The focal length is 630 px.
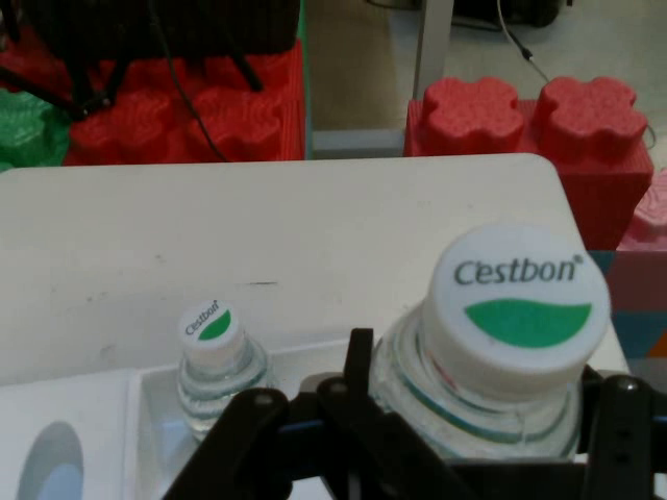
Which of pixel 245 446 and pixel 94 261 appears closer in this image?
pixel 245 446

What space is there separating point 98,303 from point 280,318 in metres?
0.165

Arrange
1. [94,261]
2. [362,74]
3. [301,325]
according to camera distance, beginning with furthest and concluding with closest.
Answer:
[362,74] → [94,261] → [301,325]

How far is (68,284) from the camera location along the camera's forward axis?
583mm

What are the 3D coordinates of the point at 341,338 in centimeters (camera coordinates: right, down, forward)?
(0.6, 7.6, 53.9)

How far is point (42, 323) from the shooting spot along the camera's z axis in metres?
0.557

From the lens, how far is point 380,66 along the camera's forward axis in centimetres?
175.9

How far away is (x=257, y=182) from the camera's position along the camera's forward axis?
66.3 cm

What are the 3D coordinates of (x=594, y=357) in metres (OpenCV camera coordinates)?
(0.214, 0.090, 0.523)

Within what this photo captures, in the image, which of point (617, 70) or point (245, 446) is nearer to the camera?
point (245, 446)

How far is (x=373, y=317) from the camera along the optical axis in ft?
1.812

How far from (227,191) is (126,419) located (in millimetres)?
301

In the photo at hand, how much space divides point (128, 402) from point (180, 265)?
19.8 cm

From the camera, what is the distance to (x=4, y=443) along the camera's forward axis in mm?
406

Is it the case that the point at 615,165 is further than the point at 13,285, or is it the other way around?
the point at 615,165

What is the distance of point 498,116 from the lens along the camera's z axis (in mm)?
800

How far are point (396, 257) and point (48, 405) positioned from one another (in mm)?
317

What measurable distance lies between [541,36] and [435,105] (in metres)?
1.201

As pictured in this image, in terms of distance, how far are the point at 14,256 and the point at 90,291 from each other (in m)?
0.093

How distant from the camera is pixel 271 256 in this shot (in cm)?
59.8

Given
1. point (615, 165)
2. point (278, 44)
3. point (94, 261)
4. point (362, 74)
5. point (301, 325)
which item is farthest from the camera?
point (362, 74)

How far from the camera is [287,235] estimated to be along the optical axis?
61.5 cm

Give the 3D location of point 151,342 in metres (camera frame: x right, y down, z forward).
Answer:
(-0.156, 0.080, 0.541)
